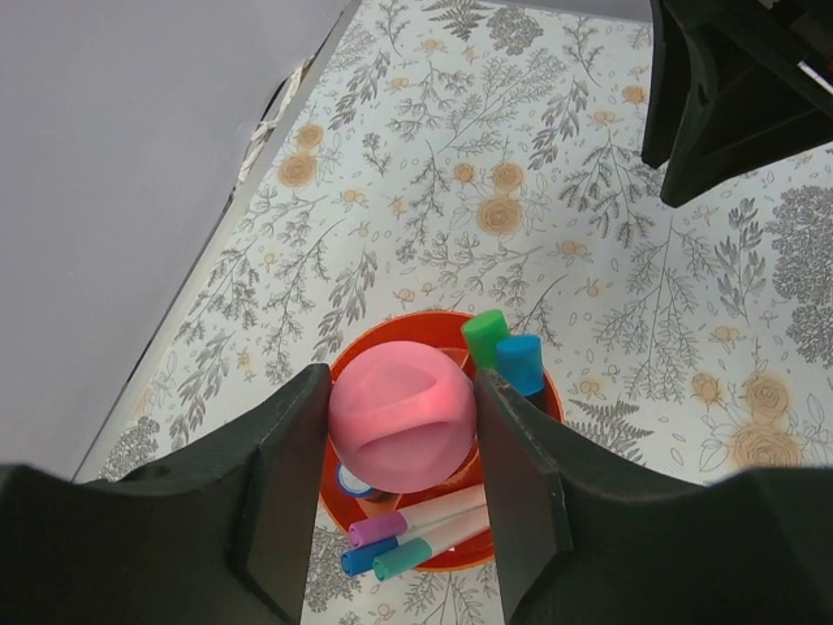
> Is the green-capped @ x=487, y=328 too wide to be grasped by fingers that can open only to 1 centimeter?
Yes
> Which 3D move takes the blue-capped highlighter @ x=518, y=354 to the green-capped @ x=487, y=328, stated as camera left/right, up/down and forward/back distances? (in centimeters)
left 1.5; up 1.4; forward 1.1
